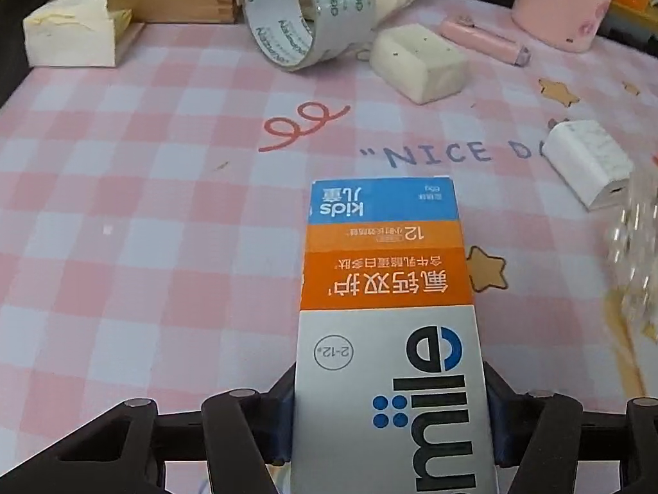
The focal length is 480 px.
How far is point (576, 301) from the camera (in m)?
0.224
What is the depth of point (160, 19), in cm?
29.4
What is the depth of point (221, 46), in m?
0.292
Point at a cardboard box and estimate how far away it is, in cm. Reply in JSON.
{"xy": [391, 423], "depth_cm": 11.3}
